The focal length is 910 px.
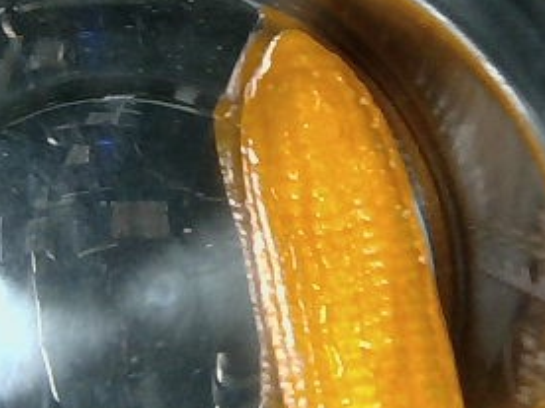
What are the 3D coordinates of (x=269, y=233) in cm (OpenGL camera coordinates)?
(-0.1, -0.8, -24.1)

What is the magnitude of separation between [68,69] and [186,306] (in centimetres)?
7.9

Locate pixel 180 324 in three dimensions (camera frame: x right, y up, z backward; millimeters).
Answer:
(-28, -36, -279)

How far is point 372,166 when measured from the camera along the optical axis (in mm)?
229

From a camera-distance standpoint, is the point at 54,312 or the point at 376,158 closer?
the point at 376,158

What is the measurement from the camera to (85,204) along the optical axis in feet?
0.880

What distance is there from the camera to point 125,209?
0.271m

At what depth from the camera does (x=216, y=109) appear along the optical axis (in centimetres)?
26.6

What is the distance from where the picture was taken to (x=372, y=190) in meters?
0.228

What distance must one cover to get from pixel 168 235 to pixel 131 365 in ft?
0.133

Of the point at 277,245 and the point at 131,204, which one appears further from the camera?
the point at 131,204

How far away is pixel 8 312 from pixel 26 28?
8.5 centimetres

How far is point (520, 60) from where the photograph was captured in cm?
18.6

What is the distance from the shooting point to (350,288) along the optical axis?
0.230m

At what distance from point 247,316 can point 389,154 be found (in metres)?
0.076

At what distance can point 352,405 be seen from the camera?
23.2 cm

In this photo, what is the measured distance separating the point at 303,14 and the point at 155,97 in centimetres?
5.7

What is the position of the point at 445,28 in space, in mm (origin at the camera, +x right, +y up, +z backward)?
(36, 37, -188)

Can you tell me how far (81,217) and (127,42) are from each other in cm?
5.5

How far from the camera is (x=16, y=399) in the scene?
0.894 ft
